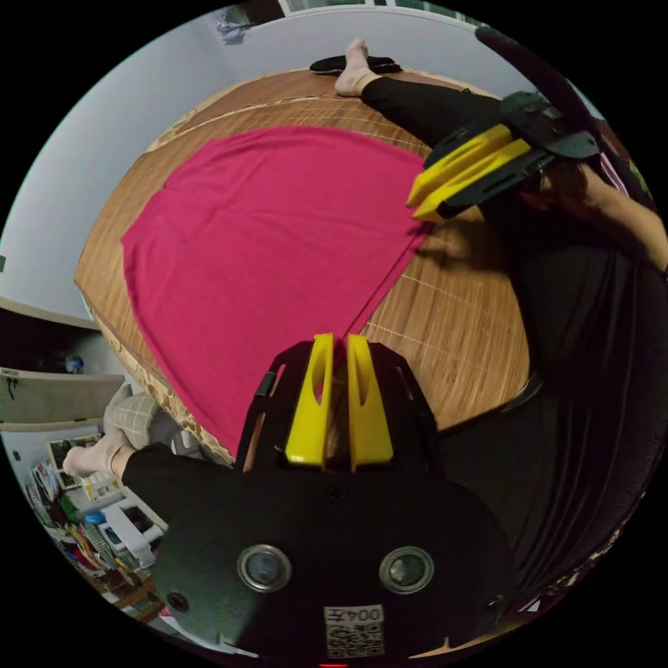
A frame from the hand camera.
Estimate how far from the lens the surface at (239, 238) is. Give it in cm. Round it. about 38cm
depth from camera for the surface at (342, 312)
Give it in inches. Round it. about 13in
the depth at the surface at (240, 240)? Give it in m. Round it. about 0.37m
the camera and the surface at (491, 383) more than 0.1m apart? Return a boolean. true
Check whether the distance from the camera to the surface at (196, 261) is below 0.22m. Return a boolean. false
